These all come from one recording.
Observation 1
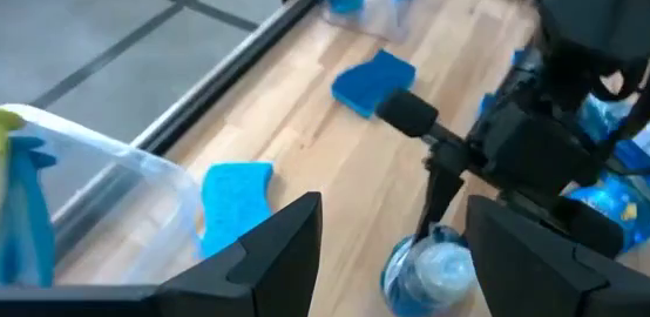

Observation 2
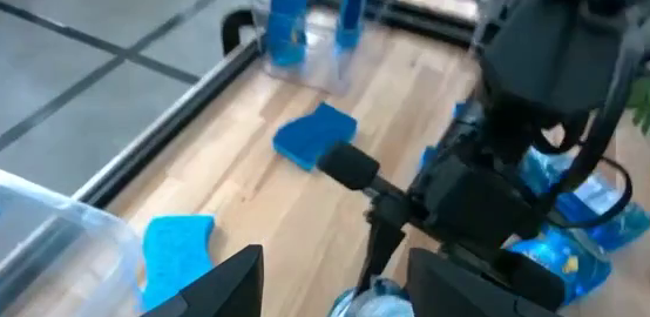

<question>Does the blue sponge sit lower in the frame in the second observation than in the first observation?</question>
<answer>Yes</answer>
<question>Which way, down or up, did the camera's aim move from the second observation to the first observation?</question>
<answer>Down</answer>
